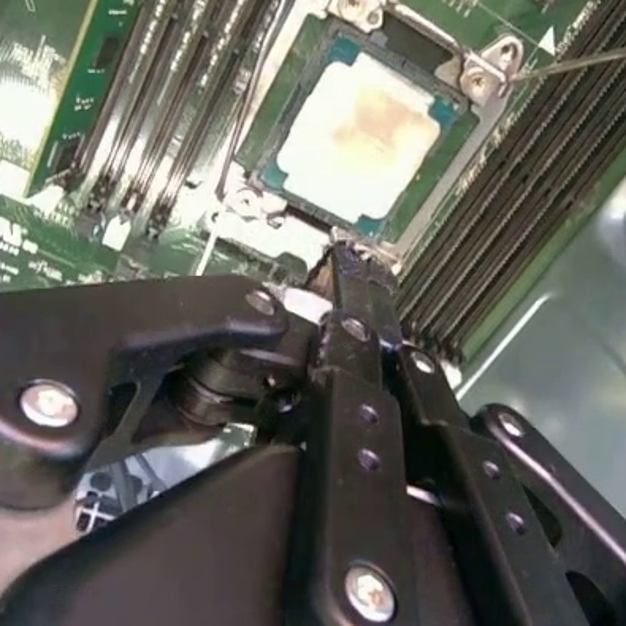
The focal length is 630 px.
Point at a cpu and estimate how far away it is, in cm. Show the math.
Position in the image: (358, 140)
Edge pixels: (318, 206), (398, 75)
Apparent size = √((398 - 318)² + (206 - 75)²) = 153 px
Actual size ≈ 4.8 cm
Distance from the camera = focal length × actual size / apparent size = 630 × 4.8 / 153 = 19.8 cm
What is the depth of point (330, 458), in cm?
7.8
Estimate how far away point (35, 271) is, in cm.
23.2
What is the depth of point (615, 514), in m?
0.106
